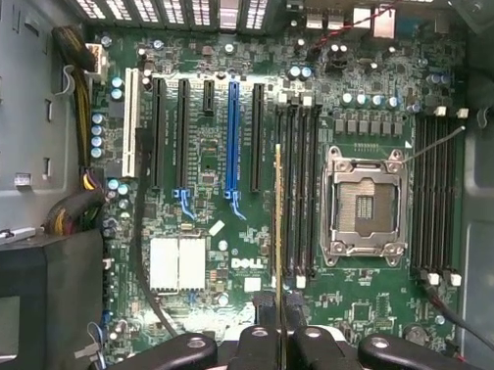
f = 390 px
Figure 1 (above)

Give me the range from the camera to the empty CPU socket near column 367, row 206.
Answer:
330 mm.
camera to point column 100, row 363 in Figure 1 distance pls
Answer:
About 227 mm.
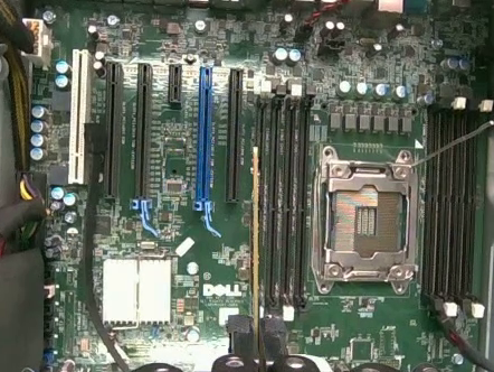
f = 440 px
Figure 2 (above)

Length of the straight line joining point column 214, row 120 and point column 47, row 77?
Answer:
Straight line: 114 mm.
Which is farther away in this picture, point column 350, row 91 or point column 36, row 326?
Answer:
Point column 350, row 91 is the farther one.
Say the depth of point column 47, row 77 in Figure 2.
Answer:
Roughly 289 mm from the viewpoint.
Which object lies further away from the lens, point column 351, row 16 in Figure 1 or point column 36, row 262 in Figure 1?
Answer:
Point column 351, row 16 in Figure 1 is further.
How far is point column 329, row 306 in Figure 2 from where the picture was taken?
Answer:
Estimated at 311 mm.
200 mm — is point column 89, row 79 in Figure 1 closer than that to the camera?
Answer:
no
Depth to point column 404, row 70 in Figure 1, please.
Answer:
Close to 335 mm.
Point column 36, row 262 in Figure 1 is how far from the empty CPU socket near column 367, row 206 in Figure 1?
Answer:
It's about 250 mm.
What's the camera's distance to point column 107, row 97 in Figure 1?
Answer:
Roughly 318 mm from the viewpoint.
